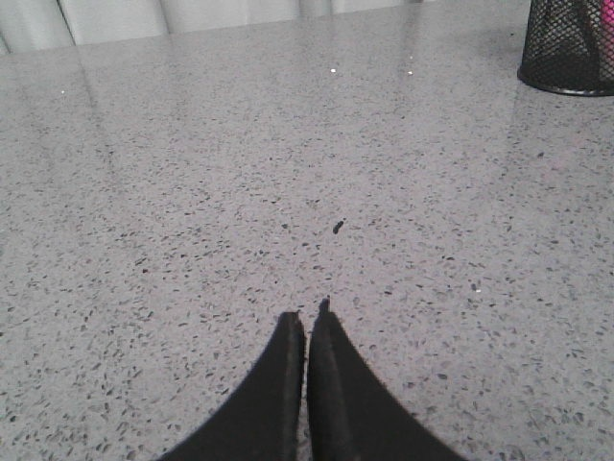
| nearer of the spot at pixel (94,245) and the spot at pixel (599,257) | spot at pixel (599,257) |
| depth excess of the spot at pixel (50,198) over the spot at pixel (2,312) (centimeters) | 7.3 |
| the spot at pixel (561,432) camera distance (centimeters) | 13.7 |
